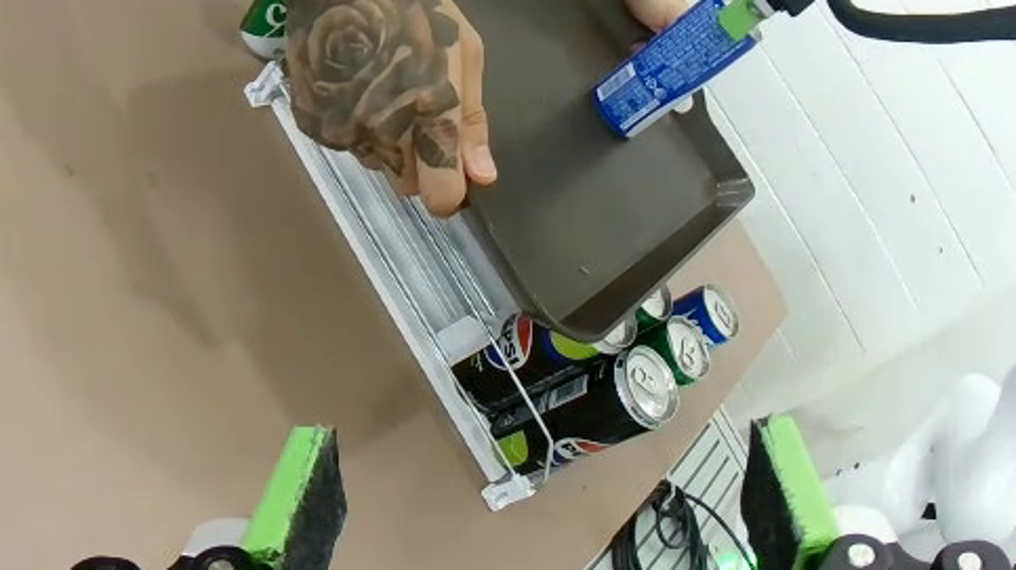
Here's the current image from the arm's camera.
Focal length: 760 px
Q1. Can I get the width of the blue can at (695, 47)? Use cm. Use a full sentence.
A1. The blue can at (695, 47) measures 5.1 cm across.

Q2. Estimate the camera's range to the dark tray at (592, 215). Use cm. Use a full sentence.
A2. The z-distance from the camera to the dark tray at (592, 215) is 52.2 cm.

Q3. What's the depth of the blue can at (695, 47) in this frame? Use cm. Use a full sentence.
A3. The camera is separated from the blue can at (695, 47) by 53.5 cm.

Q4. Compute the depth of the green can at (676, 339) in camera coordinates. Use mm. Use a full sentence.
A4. The green can at (676, 339) lies at roughly 527 mm from the camera.

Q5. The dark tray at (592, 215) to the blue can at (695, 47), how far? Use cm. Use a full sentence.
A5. Going straight from the dark tray at (592, 215) to the blue can at (695, 47) covers 15.0 cm.

